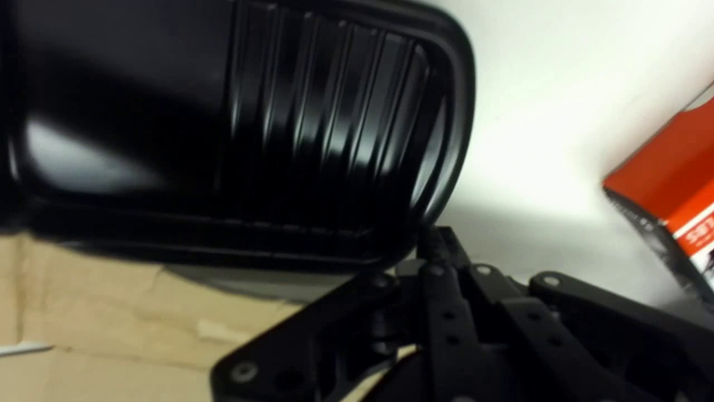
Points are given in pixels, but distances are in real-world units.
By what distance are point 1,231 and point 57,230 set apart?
0.074 feet

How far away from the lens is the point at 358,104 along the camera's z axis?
0.754ft

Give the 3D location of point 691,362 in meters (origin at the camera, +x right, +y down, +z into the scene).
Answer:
(0.074, 0.035, 0.091)

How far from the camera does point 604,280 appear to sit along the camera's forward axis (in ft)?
1.13

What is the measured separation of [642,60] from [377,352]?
0.24 m

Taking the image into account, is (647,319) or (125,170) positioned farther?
(125,170)

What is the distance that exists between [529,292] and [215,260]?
0.554ft

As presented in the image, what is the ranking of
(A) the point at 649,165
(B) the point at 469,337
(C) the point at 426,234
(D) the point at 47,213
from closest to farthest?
1. (B) the point at 469,337
2. (C) the point at 426,234
3. (D) the point at 47,213
4. (A) the point at 649,165

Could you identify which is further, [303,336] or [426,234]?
[426,234]

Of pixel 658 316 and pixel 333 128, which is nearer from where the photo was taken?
pixel 658 316

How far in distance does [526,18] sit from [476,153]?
0.08m

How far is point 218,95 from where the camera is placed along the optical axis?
214 mm

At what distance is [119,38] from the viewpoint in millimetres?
195

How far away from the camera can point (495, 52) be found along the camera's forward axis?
8.92 inches

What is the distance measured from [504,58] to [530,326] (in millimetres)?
179

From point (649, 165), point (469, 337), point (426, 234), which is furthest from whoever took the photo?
point (649, 165)

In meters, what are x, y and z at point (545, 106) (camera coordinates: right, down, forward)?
(0.114, -0.058, 0.251)

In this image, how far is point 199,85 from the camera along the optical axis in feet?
0.69

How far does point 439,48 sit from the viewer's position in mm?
202

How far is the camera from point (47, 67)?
0.19 meters

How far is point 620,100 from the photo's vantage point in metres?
0.26

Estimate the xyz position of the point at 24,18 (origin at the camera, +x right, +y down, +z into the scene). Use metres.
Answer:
(-0.150, -0.083, 0.184)
